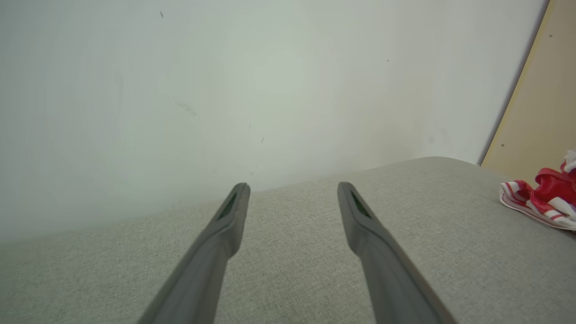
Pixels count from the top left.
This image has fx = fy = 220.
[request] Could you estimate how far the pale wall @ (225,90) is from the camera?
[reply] It's roughly 47.8 cm from the lens.
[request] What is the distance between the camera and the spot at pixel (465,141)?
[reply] That's 104.0 cm.
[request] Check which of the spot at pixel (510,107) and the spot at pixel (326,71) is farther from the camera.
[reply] Looks like the spot at pixel (510,107).
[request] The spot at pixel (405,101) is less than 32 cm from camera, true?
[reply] no
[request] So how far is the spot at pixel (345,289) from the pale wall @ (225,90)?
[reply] Around 44.8 cm, point to point.
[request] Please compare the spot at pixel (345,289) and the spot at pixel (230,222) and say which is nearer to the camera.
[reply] That's the spot at pixel (230,222).
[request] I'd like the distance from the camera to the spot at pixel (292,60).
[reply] 51.9 cm or so.
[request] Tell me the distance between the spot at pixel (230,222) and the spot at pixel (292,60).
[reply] Estimated: 52.4 cm.
